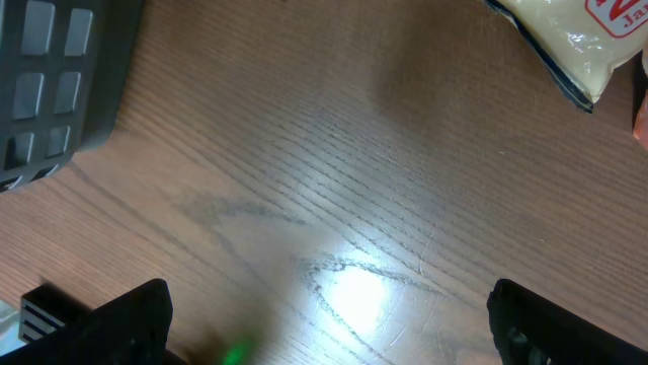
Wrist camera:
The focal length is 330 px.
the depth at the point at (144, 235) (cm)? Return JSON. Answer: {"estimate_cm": 28.1}
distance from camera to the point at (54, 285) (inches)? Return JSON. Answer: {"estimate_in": 13.1}
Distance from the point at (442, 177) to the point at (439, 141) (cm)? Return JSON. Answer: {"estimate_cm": 2.3}
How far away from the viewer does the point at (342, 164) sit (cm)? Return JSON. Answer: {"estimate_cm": 21.6}
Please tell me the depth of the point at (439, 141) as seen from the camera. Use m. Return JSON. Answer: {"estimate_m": 0.196}
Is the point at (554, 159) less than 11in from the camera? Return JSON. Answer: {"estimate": true}
